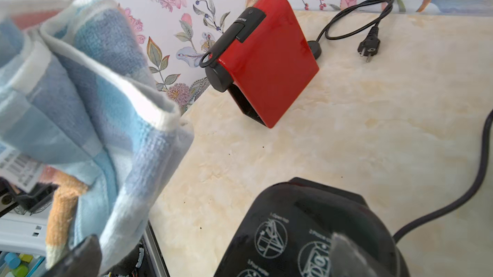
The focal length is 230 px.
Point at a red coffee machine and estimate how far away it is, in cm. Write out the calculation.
Pixel: (268, 63)
Endpoints: (231, 25), (301, 91)
Size in pixels = √((301 − 231)² + (91 − 25)²) = 96 px
True size ≈ 21.2 cm
Distance from the camera = focal length × true size / size in pixels = 230 × 21.2 / 96 = 50.8 cm
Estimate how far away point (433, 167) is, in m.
0.32
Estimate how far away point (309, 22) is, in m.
0.67
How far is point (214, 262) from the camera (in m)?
0.42
